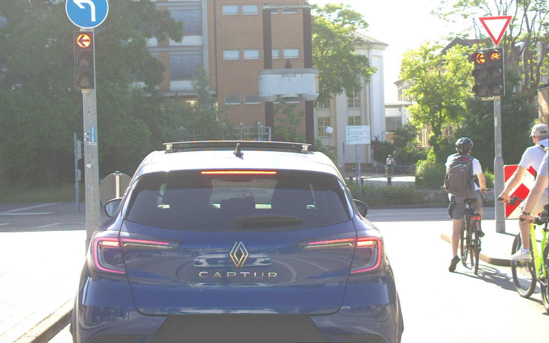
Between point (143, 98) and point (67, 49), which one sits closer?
point (67, 49)

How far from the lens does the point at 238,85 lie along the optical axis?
79508 millimetres

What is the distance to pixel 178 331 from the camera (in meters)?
4.81

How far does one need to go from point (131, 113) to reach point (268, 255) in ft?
165

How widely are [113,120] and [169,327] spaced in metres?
58.3

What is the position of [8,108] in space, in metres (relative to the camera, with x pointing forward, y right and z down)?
(50.07, -13.51, -3.05)

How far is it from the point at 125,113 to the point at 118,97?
35.9 inches

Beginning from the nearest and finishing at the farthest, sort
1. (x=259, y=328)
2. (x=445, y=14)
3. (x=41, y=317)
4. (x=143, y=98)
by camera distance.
(x=259, y=328) < (x=41, y=317) < (x=143, y=98) < (x=445, y=14)

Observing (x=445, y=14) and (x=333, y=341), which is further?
(x=445, y=14)

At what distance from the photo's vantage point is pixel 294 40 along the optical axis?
79597 millimetres

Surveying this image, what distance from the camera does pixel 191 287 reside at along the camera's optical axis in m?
4.82

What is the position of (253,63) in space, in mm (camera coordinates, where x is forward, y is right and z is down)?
(79494, -1534, -8465)

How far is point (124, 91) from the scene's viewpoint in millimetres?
52878

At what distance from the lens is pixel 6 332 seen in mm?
7864

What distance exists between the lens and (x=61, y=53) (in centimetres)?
5106

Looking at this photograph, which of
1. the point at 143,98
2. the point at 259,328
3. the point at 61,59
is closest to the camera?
the point at 259,328

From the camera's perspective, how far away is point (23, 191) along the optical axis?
53.1 m

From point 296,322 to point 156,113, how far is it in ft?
187

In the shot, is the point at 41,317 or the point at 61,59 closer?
the point at 41,317

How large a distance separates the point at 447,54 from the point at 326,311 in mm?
68025

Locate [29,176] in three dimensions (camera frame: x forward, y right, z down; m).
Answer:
(63.04, -15.61, 0.52)

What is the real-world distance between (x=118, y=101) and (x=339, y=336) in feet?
159

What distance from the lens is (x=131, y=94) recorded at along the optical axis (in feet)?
174
